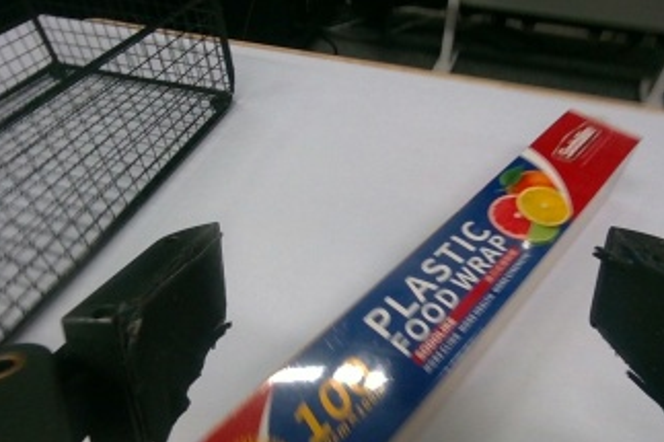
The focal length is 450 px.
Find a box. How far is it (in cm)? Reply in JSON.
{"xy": [329, 408], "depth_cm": 17.0}
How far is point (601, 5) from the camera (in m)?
1.574
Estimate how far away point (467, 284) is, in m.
0.211
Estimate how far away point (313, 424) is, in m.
0.166
